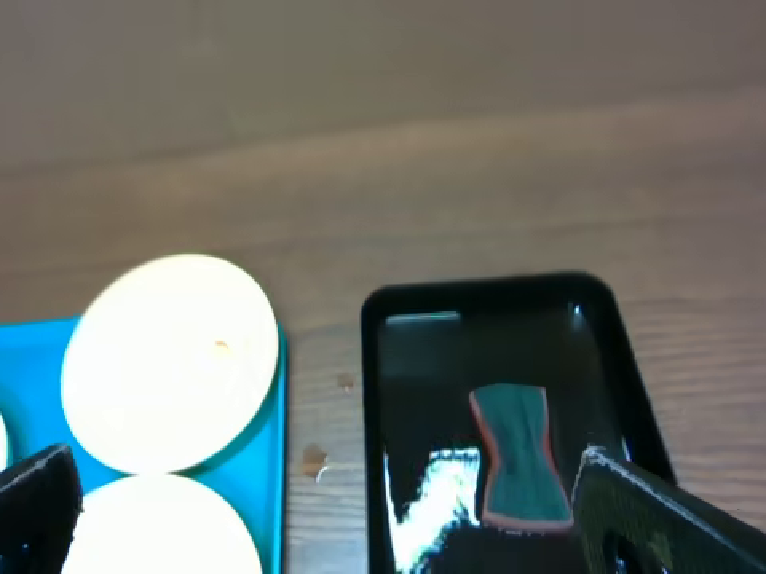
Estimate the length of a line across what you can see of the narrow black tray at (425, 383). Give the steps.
Physical span ≈ 18.9 cm
Opposite edges: (365, 429), (654, 420)
Apparent span = sqrt((654 - 365)^2 + (429 - 420)^2) = 289 px
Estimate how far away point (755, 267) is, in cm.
41.1
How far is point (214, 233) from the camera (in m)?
0.529
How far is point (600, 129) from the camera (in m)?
0.521
